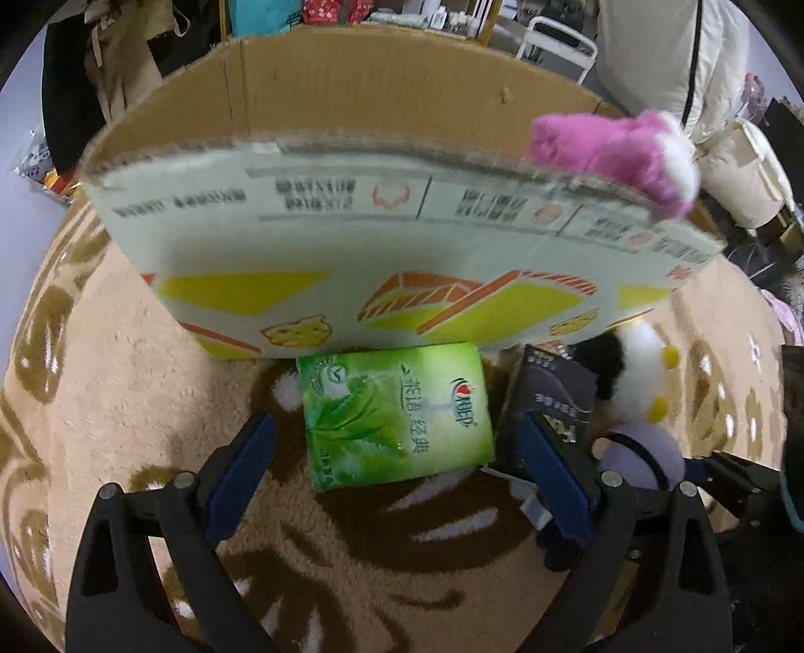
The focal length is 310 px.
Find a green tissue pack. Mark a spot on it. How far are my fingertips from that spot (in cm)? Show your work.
Where the fingertips would meet: at (397, 408), depth ~ 13.1 cm
Green tissue pack: at (396, 417), depth ~ 11.1 cm
Ahead = object depth - fingertip depth = 11.1 - 13.1 = -2.0 cm
Right of the fingertips ~ 0.0 cm
Down from the fingertips ~ -0.2 cm
Distance = sqrt(ahead**2 + right**2 + down**2) = sqrt((-2.0)**2 + 0.0**2 + (-0.2)**2) = 2.0 cm
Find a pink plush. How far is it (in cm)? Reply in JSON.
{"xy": [618, 150], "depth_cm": 5.9}
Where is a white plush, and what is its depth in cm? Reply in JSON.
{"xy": [638, 371], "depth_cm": 12.9}
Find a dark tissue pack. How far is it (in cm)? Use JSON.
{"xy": [553, 397], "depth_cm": 13.0}
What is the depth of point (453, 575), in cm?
11.3
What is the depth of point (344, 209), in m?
0.061
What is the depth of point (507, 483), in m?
0.135
